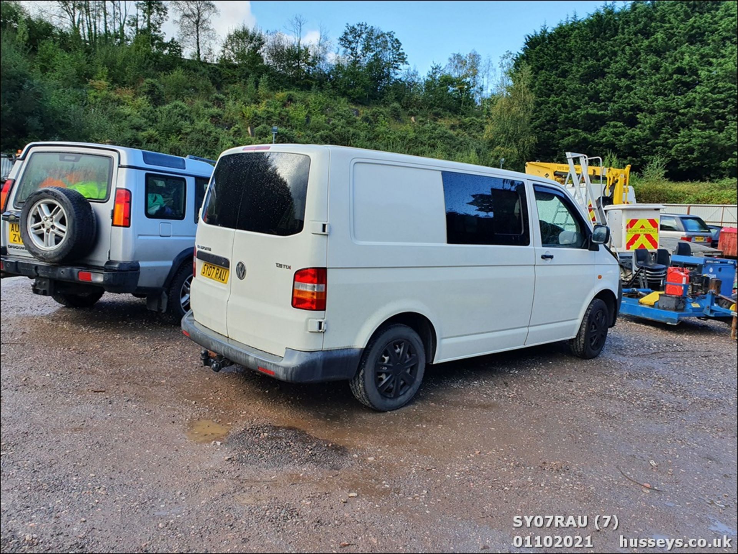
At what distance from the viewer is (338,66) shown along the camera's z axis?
45.7 meters

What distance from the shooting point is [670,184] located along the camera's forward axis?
29312 millimetres

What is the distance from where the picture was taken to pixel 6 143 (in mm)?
10484

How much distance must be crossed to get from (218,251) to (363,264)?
126cm

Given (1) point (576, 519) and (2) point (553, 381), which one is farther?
(2) point (553, 381)

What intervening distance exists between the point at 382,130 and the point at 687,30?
65.4 feet

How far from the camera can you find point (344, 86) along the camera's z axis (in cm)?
4462

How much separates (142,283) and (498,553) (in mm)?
4684

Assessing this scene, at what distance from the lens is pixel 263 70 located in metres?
42.3

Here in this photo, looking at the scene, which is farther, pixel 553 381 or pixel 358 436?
pixel 553 381

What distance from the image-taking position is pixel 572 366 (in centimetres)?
564

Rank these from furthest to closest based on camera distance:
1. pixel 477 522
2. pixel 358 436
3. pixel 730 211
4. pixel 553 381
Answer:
1. pixel 730 211
2. pixel 553 381
3. pixel 358 436
4. pixel 477 522

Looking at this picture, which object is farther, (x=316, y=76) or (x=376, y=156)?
(x=316, y=76)

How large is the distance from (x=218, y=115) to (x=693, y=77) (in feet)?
95.0

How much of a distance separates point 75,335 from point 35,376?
1.33 m

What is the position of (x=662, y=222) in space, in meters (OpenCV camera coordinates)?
(9.07, -1.70, 15.93)

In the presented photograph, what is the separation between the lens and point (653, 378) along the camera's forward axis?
538 cm

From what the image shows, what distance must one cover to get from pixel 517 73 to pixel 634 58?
8.20 m

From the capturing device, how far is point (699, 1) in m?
32.3

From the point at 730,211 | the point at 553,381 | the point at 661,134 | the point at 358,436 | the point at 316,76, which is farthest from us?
the point at 316,76

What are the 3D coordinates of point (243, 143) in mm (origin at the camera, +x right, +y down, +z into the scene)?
(-7050, -7492, 28906)

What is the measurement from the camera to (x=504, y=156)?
119 ft

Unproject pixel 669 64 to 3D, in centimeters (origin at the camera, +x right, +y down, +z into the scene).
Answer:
(1834, -1296, 3138)
